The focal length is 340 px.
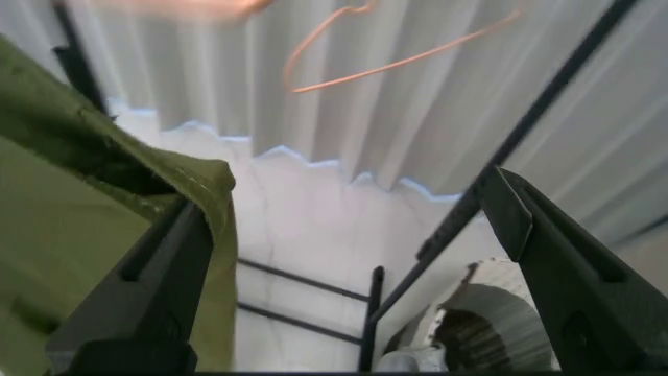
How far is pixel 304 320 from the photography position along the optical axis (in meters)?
1.089

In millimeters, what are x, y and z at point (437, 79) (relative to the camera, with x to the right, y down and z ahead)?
(348, -353, 1079)

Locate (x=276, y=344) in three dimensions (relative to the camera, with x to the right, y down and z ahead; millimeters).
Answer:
(-167, 477, 1027)

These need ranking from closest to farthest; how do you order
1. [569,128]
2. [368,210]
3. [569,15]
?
[569,15] < [569,128] < [368,210]

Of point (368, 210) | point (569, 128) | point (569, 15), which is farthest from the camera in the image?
point (368, 210)

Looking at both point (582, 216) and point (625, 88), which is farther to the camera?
point (582, 216)

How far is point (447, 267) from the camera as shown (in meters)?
1.302

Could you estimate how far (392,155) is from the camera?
135.7 centimetres

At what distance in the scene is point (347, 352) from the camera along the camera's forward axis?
41.28 inches

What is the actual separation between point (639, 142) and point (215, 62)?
4.877ft

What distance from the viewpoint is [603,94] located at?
102.0 cm

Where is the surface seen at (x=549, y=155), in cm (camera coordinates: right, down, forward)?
(80.7, -12.5, 121.9)

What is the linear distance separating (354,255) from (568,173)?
875 mm

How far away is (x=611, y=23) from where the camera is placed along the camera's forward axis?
0.502m

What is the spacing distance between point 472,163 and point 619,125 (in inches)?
18.48

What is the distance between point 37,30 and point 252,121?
78.4 centimetres

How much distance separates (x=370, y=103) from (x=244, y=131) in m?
0.575

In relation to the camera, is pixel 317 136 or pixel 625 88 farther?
pixel 317 136

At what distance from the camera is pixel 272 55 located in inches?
44.74

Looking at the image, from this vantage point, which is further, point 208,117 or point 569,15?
point 208,117

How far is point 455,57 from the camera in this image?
40.10 inches

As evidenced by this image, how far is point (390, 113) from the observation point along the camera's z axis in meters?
1.219

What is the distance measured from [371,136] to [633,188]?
1013mm
